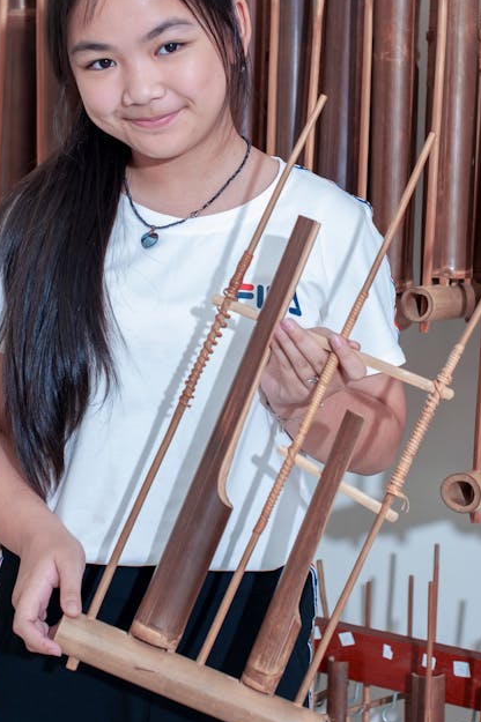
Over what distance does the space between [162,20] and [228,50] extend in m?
0.10

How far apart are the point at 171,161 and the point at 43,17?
0.76 m

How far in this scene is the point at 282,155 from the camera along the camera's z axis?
6.48 ft

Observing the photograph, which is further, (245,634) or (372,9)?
(372,9)

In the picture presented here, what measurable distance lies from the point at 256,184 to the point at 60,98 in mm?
244

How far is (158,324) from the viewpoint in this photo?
4.45 ft

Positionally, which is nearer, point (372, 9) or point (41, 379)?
point (41, 379)

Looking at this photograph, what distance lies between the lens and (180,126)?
4.30 feet

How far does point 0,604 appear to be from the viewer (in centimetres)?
141

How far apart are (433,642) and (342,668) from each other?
0.52ft

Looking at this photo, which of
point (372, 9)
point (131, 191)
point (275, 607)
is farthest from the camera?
point (372, 9)

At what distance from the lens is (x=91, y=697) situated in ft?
4.36

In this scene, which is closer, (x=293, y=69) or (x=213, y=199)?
(x=213, y=199)

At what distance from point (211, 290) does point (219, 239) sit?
51 mm

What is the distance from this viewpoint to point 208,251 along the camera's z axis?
1.35m

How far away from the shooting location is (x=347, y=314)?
1.33 m

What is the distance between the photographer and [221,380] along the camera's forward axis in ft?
4.44

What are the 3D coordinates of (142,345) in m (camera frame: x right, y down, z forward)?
(-0.10, -0.01, 1.36)

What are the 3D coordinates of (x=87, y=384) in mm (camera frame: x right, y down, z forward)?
(-151, 23, 1363)

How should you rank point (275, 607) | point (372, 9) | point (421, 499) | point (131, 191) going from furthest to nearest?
1. point (421, 499)
2. point (372, 9)
3. point (131, 191)
4. point (275, 607)

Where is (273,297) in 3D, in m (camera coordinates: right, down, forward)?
(0.03, -0.05, 1.19)

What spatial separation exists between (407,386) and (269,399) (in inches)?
37.0

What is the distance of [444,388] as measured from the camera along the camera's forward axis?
47.1 inches
